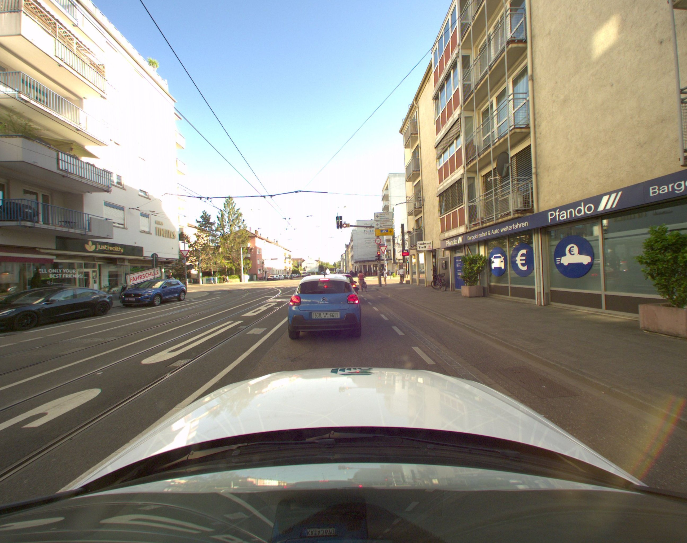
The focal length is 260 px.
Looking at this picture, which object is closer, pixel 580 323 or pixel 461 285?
pixel 580 323

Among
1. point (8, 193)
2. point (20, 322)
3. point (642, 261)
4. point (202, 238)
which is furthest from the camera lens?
point (202, 238)

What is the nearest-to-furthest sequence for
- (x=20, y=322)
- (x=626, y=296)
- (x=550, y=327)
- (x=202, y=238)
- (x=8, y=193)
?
(x=550, y=327)
(x=626, y=296)
(x=20, y=322)
(x=8, y=193)
(x=202, y=238)

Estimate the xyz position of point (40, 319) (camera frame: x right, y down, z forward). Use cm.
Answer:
(-1142, 180, 955)

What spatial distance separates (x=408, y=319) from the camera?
8.05 metres

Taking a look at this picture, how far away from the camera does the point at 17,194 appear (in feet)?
42.7

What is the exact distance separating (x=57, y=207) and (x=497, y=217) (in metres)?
19.9

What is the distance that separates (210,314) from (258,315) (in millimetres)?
2359

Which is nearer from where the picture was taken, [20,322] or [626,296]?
[626,296]

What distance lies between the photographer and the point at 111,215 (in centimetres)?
1728

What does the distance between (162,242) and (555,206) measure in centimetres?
2636

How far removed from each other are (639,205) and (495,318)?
3.69 m

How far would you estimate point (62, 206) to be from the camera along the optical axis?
15133mm

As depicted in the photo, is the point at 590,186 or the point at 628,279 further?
the point at 590,186

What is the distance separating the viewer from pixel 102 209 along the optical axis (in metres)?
16.5

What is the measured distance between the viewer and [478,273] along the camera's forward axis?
1130 centimetres

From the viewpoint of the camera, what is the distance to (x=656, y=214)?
6975 mm

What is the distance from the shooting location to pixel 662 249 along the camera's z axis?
14.7 ft

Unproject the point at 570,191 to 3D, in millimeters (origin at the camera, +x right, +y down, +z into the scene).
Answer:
(6167, -2136, 7126)

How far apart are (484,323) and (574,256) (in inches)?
135

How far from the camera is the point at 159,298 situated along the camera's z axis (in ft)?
51.0

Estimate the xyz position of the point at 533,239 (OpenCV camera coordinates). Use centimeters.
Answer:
(600, -97, 833)

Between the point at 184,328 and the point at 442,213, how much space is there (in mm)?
12932
